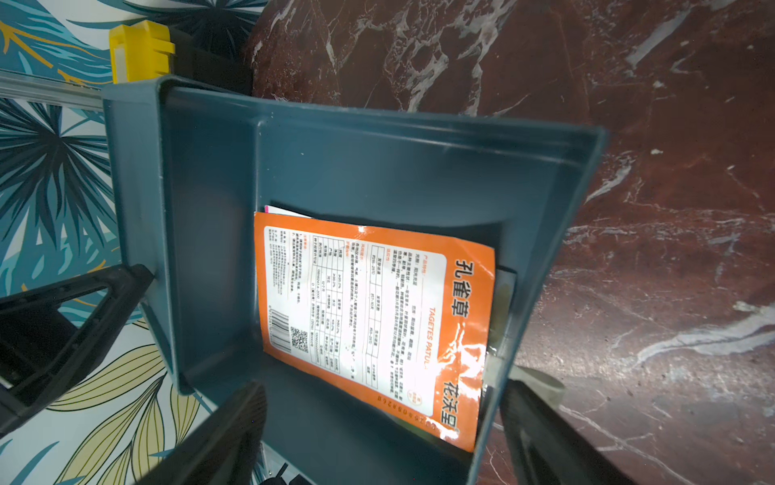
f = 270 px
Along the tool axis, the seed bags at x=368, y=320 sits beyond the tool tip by 6 cm.
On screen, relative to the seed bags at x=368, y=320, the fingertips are lower.
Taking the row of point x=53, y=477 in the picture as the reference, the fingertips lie above it.
